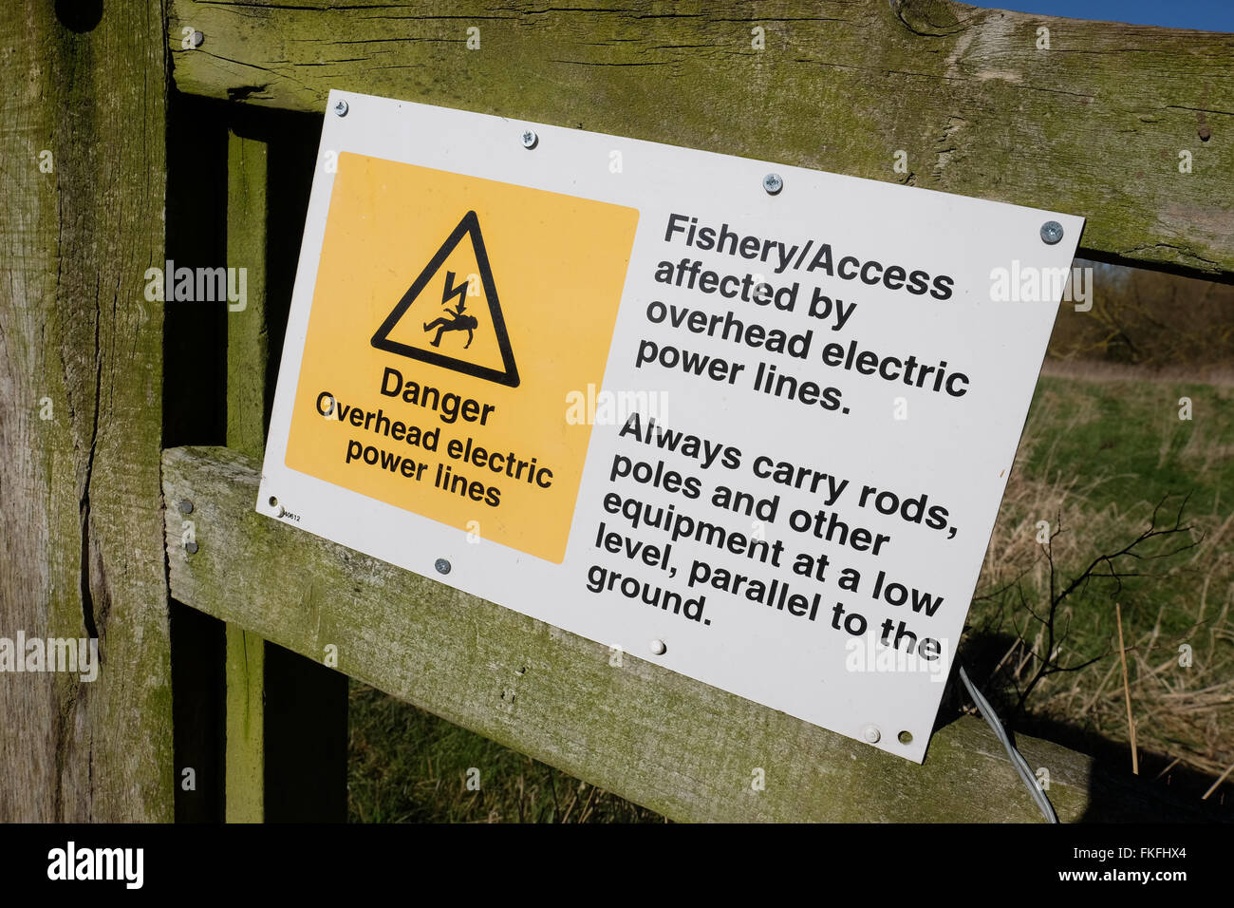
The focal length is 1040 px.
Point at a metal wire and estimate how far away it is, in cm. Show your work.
Position in the image: (1011, 748)
Edge pixels: (959, 666), (1056, 822)
Span in pixels = √((1056 − 959)² + (822 − 666)²) = 184 px
True span ≈ 6.3 cm
Distance = focal length × true span / span in pixels = 1040 × 6.3 / 184 = 35.6 cm
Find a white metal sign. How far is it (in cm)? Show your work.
Position in the image: (664, 394)
Edge pixels: (294, 295), (998, 493)
Span in pixels = √((998 − 294)² + (493 − 295)²) = 731 px
True span ≈ 27.8 cm
Distance = focal length × true span / span in pixels = 1040 × 27.8 / 731 = 39.6 cm
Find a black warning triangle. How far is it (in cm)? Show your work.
Position in the image: (451, 292)
Edge pixels: (461, 372), (463, 215)
Span in pixels = √((463 − 461)² + (372 − 215)²) = 157 px
True span ≈ 6.5 cm
Distance = focal length × true span / span in pixels = 1040 × 6.5 / 157 = 43.1 cm
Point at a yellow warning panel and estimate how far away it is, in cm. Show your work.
Position in the image: (457, 345)
Edge pixels: (457, 526), (460, 175)
Span in pixels = √((460 − 457)² + (526 − 175)²) = 351 px
True span ≈ 14.8 cm
Distance = focal length × true span / span in pixels = 1040 × 14.8 / 351 = 43.9 cm
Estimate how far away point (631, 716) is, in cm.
41.4
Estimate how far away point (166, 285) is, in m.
0.51
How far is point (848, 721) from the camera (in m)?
0.38
